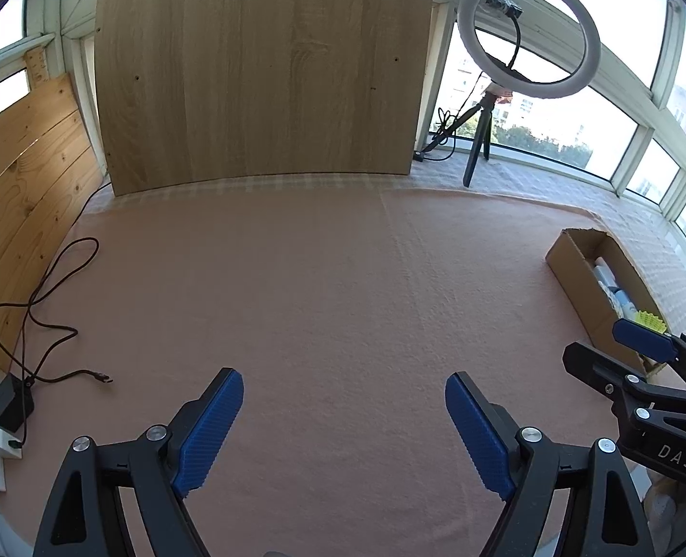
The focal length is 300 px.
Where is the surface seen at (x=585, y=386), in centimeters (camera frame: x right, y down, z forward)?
(30.5, 13.2, 25.8)

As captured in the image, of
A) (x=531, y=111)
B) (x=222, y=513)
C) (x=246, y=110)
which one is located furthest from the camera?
(x=531, y=111)

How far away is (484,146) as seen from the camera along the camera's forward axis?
582 mm

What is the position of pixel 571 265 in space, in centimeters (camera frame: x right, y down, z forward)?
(33.4, -2.3, 33.7)

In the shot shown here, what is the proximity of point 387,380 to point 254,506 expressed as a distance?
0.17 metres

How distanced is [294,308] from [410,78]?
1.311 ft

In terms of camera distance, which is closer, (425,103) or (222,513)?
(222,513)

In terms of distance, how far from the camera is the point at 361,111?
16.51 inches

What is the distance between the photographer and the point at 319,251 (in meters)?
0.36

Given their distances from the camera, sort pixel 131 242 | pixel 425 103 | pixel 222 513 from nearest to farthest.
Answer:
pixel 222 513, pixel 131 242, pixel 425 103

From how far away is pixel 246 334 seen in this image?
0.28 metres

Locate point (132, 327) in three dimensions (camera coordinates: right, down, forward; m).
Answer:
(-0.234, 0.052, 0.264)

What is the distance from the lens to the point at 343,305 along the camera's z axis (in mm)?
311

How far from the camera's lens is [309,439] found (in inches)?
8.63

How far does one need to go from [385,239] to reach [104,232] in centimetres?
44.1

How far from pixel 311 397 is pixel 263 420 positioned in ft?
0.16

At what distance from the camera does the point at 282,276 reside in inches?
12.94

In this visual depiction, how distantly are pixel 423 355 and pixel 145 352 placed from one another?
0.29 meters

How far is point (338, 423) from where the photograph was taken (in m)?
0.23

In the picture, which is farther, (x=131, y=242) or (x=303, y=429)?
(x=131, y=242)

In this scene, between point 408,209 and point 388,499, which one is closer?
point 388,499

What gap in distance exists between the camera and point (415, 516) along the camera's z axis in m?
0.18

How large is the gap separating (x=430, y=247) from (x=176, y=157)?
0.43 metres
